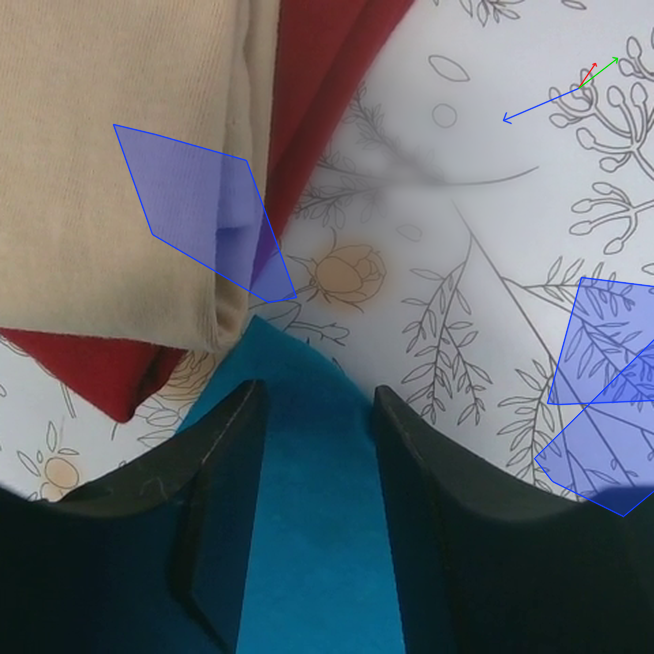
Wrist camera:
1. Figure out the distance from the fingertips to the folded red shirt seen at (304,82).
Roughly 80 millimetres.
